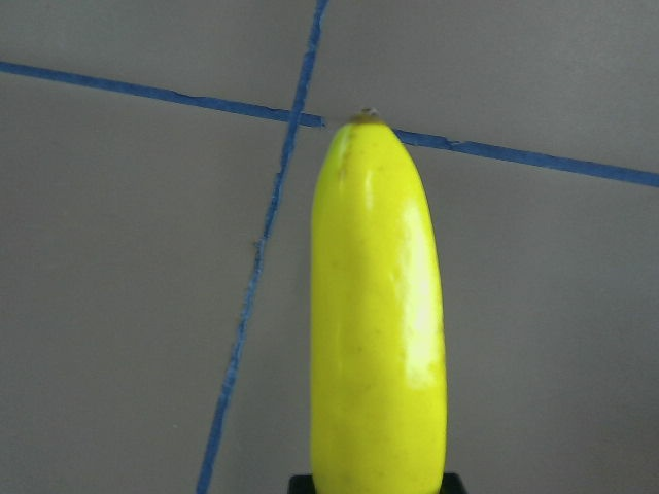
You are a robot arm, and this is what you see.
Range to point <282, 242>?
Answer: Depth: 15.1 inches.
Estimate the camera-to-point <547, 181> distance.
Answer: Depth: 14.0 inches.
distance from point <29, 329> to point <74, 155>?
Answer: Around 6.2 inches, point to point.
